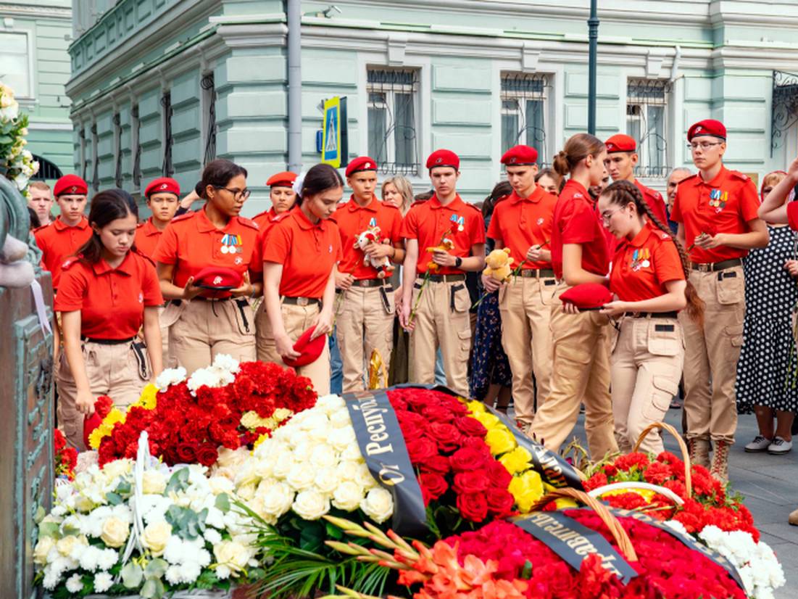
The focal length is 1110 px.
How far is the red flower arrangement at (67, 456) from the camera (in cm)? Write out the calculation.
Endpoints: (60, 430), (61, 478)
Physical span ≈ 18.0 cm
Span in pixels = sqrt((61 - 60)^2 + (478 - 430)^2) = 48 px
Distance = focal length * physical span / span in pixels = 1110 * 18.0 / 48 = 416.2 cm
